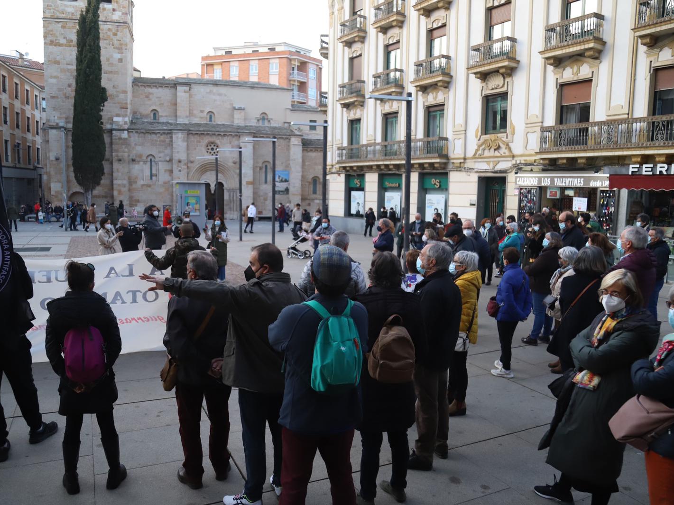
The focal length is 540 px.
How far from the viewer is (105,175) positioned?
136ft

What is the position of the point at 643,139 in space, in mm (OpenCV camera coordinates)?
(9269, -3416, 16526)

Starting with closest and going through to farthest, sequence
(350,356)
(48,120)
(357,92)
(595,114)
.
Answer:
1. (350,356)
2. (595,114)
3. (357,92)
4. (48,120)

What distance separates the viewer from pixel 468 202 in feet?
76.3

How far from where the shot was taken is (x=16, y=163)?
155 ft

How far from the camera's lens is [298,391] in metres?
2.94

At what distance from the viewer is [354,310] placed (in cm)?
305

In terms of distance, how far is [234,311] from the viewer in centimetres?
326

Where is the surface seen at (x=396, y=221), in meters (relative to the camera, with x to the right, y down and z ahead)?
(2.95, -1.51, 26.85)

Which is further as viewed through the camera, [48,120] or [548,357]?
[48,120]

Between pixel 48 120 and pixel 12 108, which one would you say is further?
pixel 12 108

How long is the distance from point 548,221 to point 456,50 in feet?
39.4

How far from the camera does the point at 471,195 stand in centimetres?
2307

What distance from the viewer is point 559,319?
6436mm

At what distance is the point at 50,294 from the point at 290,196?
38.7m

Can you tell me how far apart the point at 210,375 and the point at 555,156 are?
17682 mm

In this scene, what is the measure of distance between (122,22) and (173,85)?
5915 mm

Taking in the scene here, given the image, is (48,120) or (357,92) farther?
(48,120)

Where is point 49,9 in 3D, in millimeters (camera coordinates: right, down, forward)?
(-21376, -18106, 40106)

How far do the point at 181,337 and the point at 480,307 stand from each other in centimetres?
830

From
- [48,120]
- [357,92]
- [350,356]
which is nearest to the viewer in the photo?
[350,356]

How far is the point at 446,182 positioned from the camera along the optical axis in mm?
24471

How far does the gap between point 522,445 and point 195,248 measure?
16.9ft
